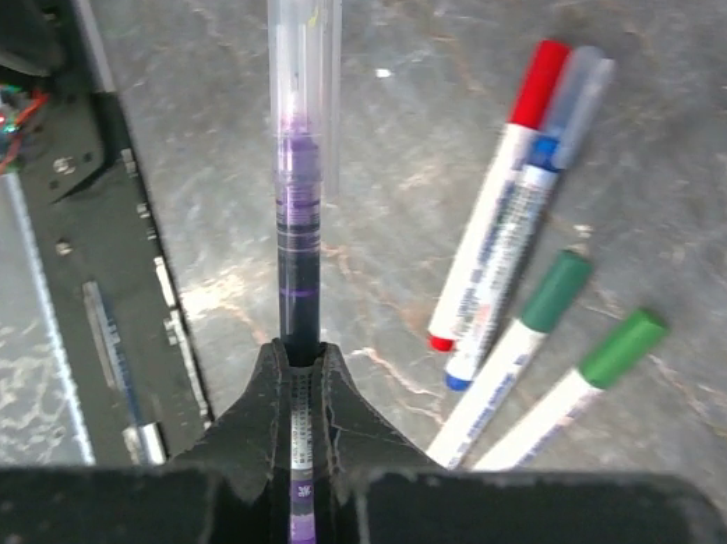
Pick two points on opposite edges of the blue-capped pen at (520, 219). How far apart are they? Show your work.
Physical span ~ 13.3 cm
Opposite edges: (446, 382), (598, 49)
Span in the image = sqrt((598 - 446)**2 + (382 - 49)**2) = 366 px
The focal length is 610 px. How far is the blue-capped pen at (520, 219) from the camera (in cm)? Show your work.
Distance from the camera = focal length * physical span / span in the image = 610 * 13.3 / 366 = 22.2 cm
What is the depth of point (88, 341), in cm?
39.3
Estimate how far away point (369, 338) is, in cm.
27.5
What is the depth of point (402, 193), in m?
0.259
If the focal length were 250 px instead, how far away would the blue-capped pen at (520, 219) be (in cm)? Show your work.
Distance from the camera = focal length * physical span / span in the image = 250 * 13.3 / 366 = 9.1 cm
